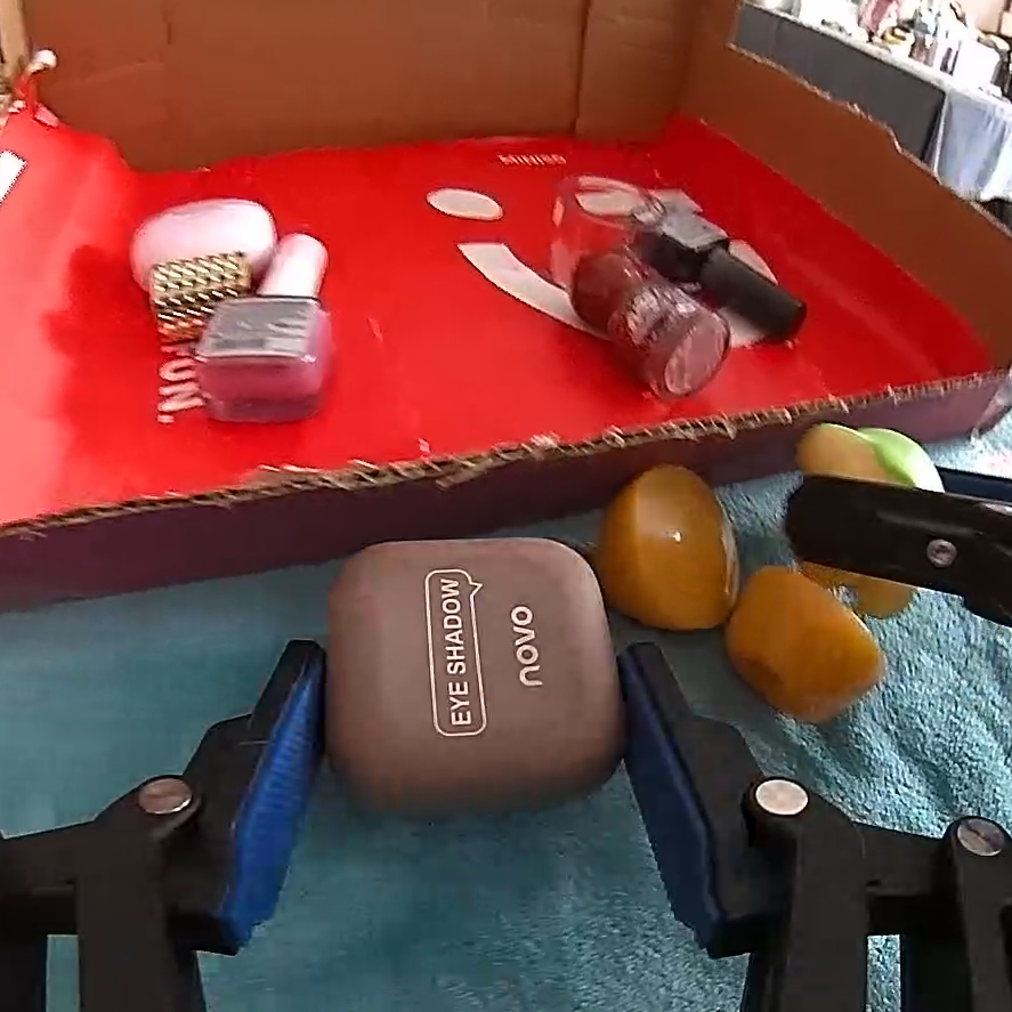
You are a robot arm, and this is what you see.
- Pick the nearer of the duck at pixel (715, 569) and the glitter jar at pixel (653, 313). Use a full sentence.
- Out of the duck at pixel (715, 569) and the glitter jar at pixel (653, 313), closest to the camera is the duck.
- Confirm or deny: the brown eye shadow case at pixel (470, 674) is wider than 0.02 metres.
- Yes.
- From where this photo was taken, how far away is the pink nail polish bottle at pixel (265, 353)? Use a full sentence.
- The pink nail polish bottle at pixel (265, 353) appears at a camera distance of 17.4 centimetres.
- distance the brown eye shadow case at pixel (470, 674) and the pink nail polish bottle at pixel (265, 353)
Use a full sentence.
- Taking depth into account, the brown eye shadow case at pixel (470, 674) and the pink nail polish bottle at pixel (265, 353) are 10.7 centimetres apart.
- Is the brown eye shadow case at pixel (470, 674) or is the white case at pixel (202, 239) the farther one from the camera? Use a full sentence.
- Of the brown eye shadow case at pixel (470, 674) and the white case at pixel (202, 239), the more distant from the viewpoint is the white case.
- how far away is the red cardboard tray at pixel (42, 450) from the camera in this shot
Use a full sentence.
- Measured from the camera, the red cardboard tray at pixel (42, 450) is 16.2 centimetres away.
